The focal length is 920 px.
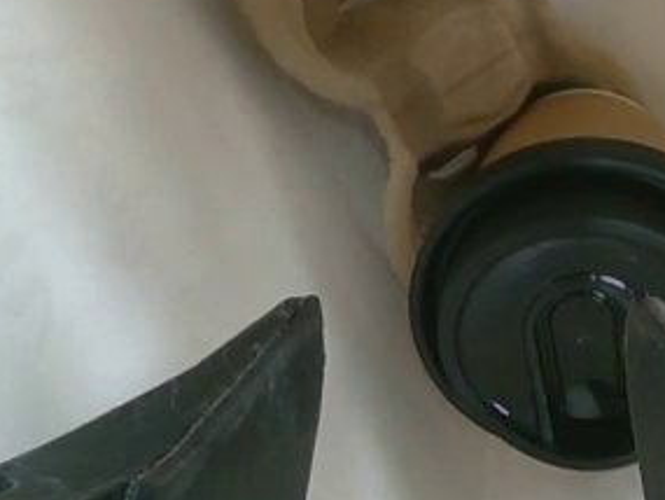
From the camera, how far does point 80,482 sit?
8.1cm

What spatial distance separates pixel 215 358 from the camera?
0.119m

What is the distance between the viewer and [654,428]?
0.123 m

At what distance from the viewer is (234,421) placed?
10.1 centimetres

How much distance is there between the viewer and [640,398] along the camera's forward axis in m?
0.133

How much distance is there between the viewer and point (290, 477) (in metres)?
0.131

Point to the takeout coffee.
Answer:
[584,293]

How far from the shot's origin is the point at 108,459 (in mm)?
88

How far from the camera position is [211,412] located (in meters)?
0.099
